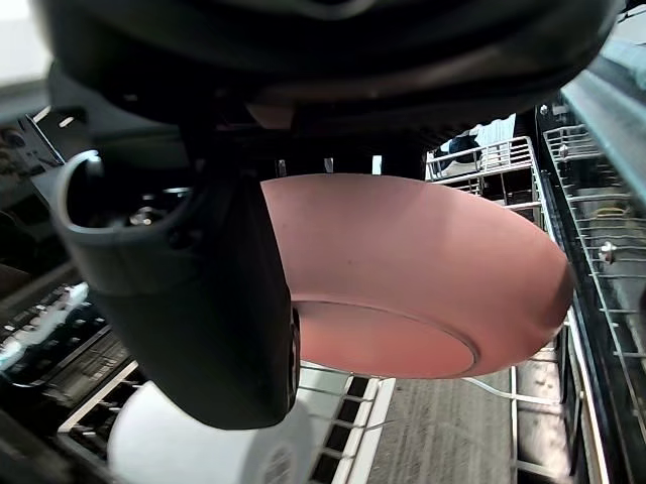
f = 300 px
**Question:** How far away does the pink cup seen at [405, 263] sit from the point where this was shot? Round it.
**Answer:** Around 10cm

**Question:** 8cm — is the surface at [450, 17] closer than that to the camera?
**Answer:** Yes

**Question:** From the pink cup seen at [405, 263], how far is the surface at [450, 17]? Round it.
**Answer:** Around 7cm

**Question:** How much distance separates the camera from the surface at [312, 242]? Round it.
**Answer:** Around 10cm

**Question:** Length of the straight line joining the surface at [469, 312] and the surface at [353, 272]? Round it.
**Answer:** Around 4cm

